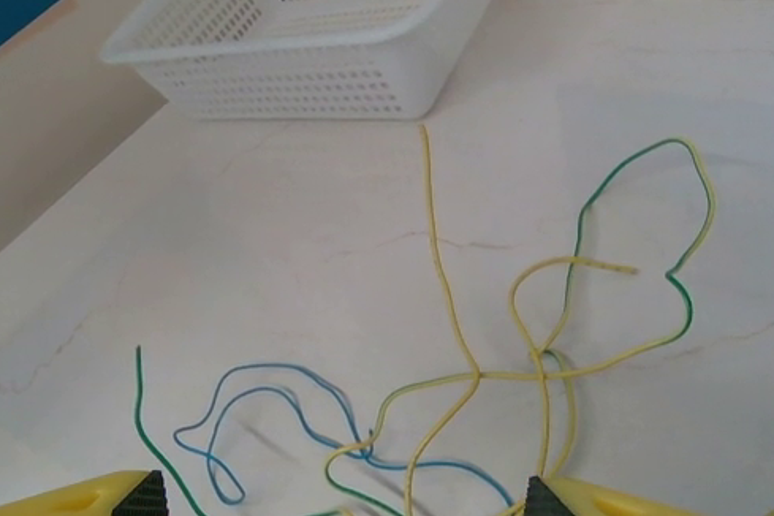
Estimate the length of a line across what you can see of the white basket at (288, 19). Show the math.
True span ~ 33.6 cm
Edge pixels: (136, 10), (483, 10)
Span in pixels = 483 - 136 = 347 px
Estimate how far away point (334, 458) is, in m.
0.344
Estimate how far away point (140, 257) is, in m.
0.534
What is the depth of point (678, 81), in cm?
43.2
